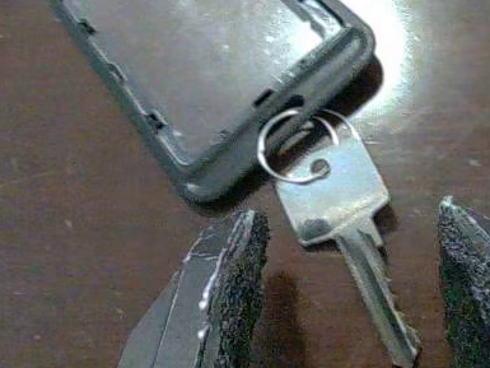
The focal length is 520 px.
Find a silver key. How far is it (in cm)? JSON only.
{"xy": [334, 206], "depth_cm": 12.5}
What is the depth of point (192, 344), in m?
0.070
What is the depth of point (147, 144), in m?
0.152
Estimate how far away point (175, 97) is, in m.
0.155
